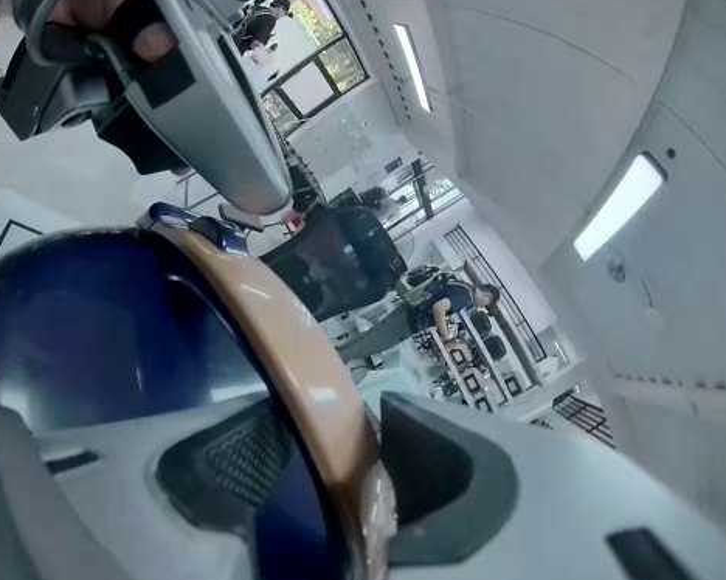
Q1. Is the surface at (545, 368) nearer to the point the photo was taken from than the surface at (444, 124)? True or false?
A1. false

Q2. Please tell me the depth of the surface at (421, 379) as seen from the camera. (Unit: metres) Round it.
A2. around 2.3 meters

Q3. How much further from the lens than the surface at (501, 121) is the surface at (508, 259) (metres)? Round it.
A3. around 5.1 meters

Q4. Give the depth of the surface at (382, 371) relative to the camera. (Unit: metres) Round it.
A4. around 1.9 meters

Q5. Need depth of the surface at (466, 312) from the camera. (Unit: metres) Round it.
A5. around 2.7 meters

